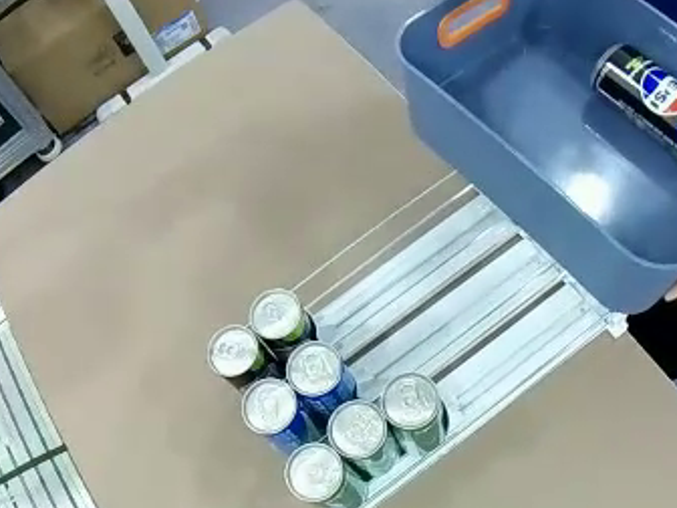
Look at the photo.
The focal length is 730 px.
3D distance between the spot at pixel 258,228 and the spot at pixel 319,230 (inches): 3.0
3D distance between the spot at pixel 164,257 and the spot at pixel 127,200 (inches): 4.4
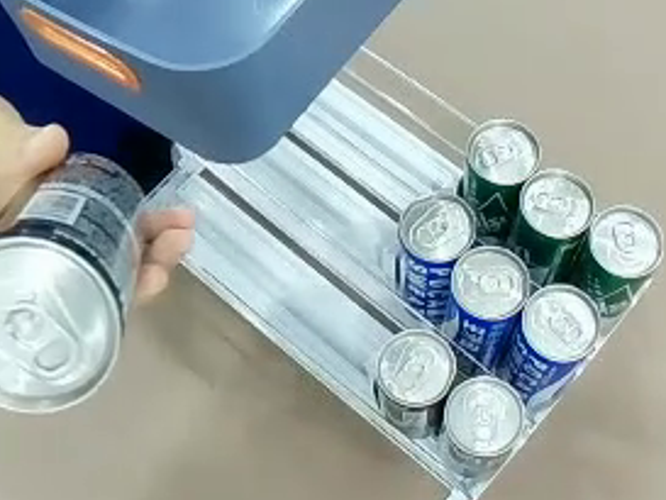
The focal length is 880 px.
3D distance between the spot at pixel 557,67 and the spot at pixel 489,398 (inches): 14.6
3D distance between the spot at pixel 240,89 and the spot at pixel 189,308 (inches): 13.2
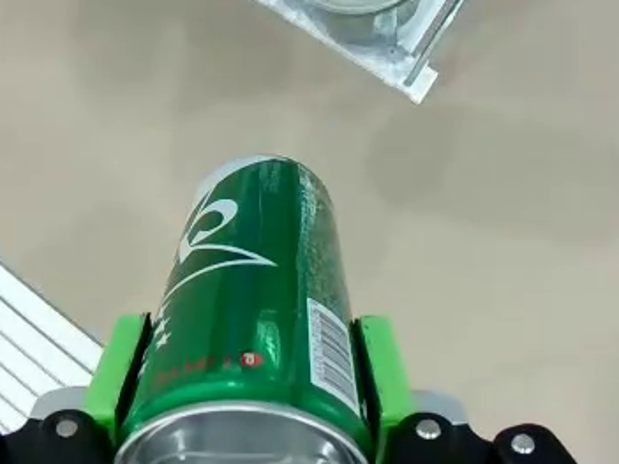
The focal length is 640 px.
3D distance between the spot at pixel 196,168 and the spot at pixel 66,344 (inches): 10.8
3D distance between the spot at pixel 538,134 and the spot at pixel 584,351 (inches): 4.9
